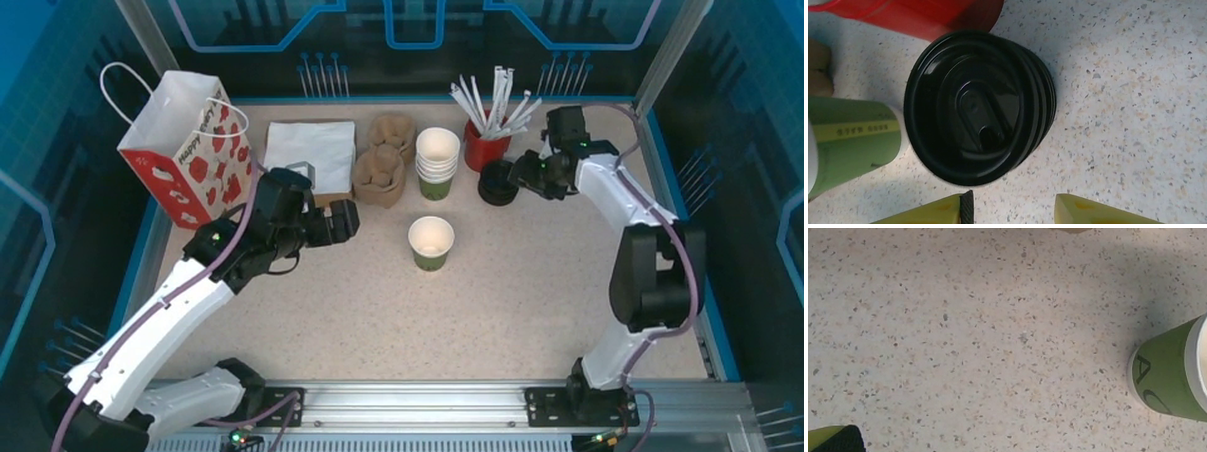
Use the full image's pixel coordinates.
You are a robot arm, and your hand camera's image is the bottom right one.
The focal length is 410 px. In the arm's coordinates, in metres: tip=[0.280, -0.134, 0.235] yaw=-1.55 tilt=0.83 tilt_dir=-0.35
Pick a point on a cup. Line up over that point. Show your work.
Cup: pixel (1170, 375)
Going straight down, the gripper lands at: (941, 427)
Error right in the image ≈ 0.142 m
Error up in the image ≈ 0.035 m
Image right, in the arm's axes = (cos(yaw), sin(yaw)) = (cos(-1.55), sin(-1.55)) = (0.021, -1.000)
Image up, in the arm's axes = (-sin(yaw), cos(yaw)) = (1.000, 0.021)
Move = error right · image right + error up · image up = 0.142 · (0.021, -1.000) + 0.035 · (1.000, 0.021) = (0.038, -0.141) m
Target = tip + move = (0.280, -0.134) + (0.038, -0.141) = (0.318, -0.275) m
Distance to move = √(0.038² + (-0.141)²) = 0.146 m
Lined up to begin with (within 0.02 m)? 0.146 ≥ 0.02, so no
